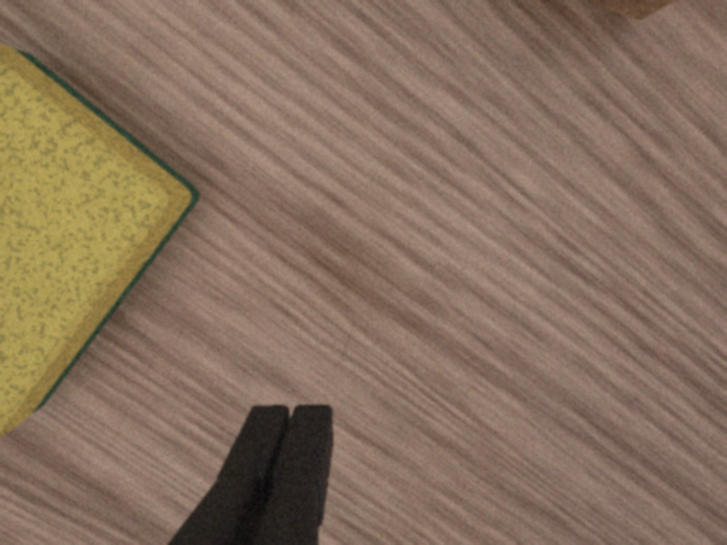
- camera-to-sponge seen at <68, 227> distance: 11.6 centimetres
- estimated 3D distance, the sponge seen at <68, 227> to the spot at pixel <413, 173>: 9.7 centimetres
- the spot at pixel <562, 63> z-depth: 12.9 centimetres
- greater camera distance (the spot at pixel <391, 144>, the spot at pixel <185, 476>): the spot at pixel <185, 476>
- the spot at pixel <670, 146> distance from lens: 13.4 centimetres
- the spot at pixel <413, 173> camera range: 13.7 centimetres
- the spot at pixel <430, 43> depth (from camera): 12.8 centimetres
